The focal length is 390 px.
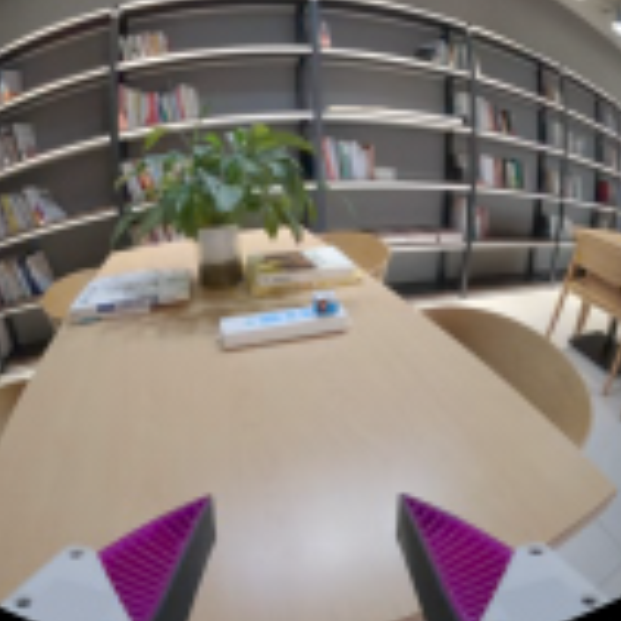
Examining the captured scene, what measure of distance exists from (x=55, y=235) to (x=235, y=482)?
7.719ft

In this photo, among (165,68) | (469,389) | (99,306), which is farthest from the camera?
(165,68)

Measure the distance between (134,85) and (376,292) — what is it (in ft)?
6.68

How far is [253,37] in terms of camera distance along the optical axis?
6.151 feet

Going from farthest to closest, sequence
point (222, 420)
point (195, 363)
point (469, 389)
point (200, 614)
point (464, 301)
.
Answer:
point (464, 301) → point (195, 363) → point (469, 389) → point (222, 420) → point (200, 614)

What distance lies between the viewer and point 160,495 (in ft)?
1.05

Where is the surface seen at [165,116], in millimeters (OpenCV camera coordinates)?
(-772, -1078, 1800)

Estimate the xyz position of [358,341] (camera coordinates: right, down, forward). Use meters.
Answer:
(0.075, 0.046, 0.592)

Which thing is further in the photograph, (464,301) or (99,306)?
(464,301)

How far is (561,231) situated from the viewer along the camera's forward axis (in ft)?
8.84

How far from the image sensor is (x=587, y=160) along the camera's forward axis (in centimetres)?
253.5

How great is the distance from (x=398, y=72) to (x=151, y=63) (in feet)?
5.11

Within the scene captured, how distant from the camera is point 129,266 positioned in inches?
41.42

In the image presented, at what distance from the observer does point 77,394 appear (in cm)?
47.2

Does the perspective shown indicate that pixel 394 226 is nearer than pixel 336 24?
No

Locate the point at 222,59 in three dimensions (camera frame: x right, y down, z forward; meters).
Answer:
(-0.489, -1.474, 1.834)

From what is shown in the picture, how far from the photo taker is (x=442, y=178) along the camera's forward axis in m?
2.60

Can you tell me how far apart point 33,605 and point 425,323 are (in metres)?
0.65

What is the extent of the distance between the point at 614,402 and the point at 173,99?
2.79 metres

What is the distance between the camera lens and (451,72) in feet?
6.55

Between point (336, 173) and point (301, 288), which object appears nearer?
point (301, 288)

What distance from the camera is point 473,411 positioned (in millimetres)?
421

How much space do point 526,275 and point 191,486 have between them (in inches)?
135.43
